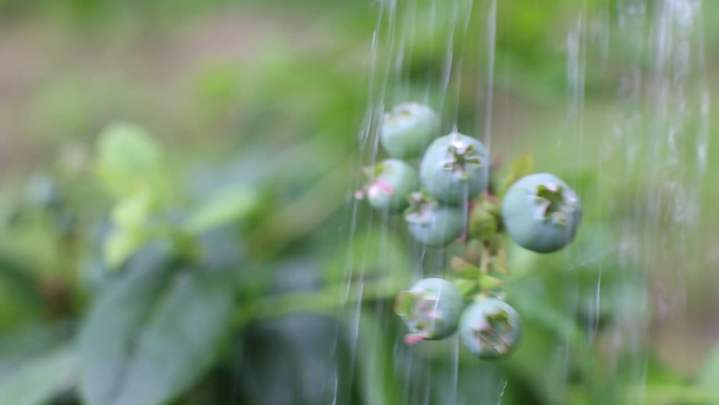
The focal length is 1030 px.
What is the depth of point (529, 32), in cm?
34.0
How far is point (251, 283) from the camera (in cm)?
26.7
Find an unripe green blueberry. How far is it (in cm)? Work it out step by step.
Pixel: (541, 212)
Edges: (511, 186), (572, 240)
Apparent size = sqrt((572 - 511)**2 + (240 - 186)**2) = 81 px
Actual size ~ 1.2 cm
Depth = focal length * actual size / apparent size = 1030 * 1.2 / 81 = 15.3 cm
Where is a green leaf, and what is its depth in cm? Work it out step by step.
Pixel: (154, 331)
Edges: (85, 400), (224, 272)
Apparent size = sqrt((224 - 85)**2 + (400 - 272)**2) = 189 px
Actual size ~ 4.2 cm
Depth = focal length * actual size / apparent size = 1030 * 4.2 / 189 = 22.9 cm
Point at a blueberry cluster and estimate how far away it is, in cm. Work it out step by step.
Pixel: (467, 220)
Edges: (418, 103), (508, 351)
Apparent size = sqrt((508 - 418)**2 + (351 - 103)**2) = 264 px
Actual size ~ 4.1 cm
Depth = focal length * actual size / apparent size = 1030 * 4.1 / 264 = 16.0 cm
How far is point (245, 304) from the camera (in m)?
0.262
